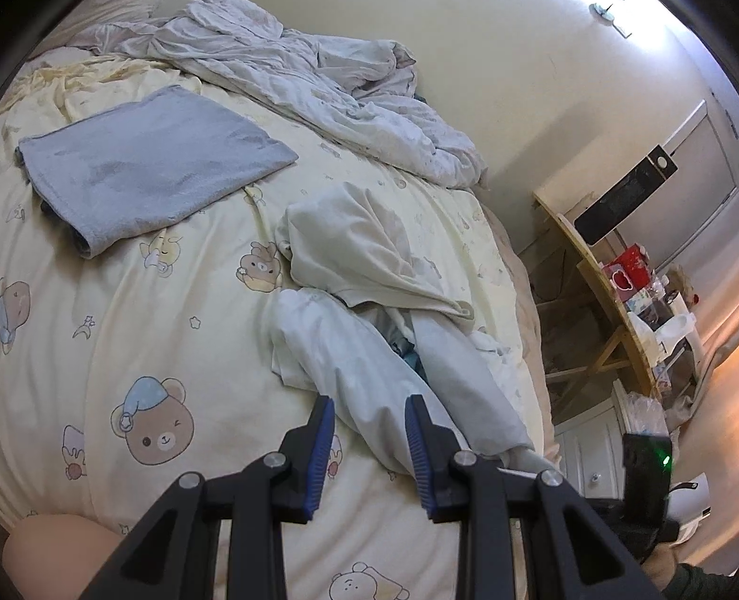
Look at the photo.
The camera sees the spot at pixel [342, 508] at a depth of 6.1 in.
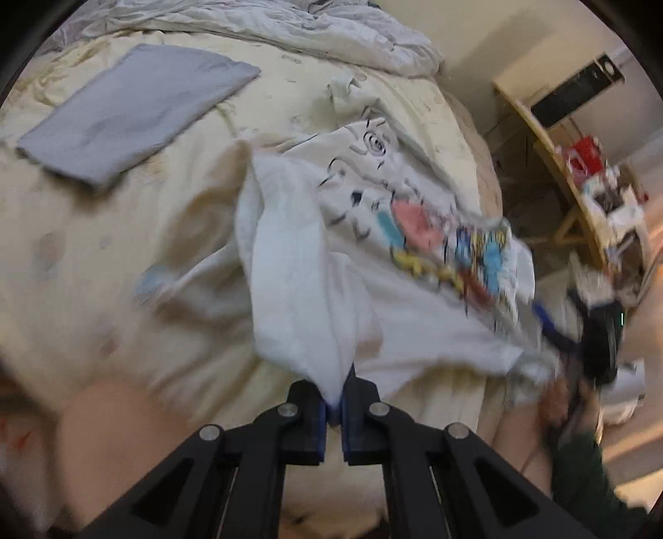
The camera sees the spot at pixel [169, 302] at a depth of 6.8 in.
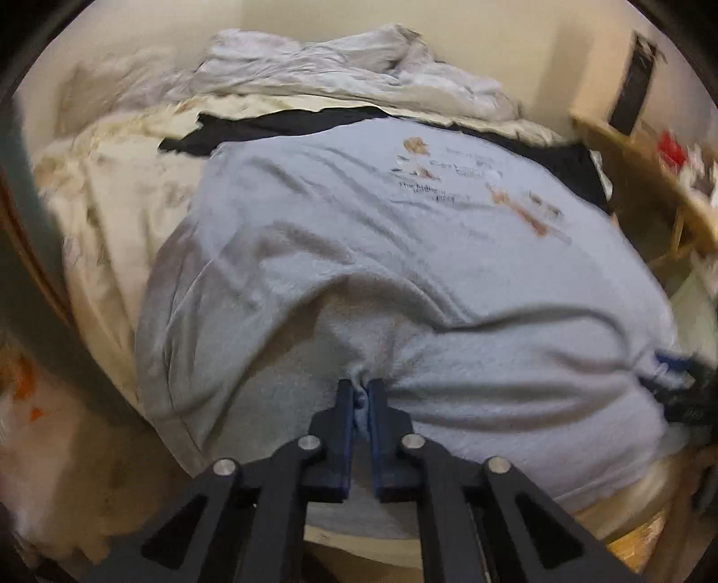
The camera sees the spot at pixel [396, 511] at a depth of 3.7 in.
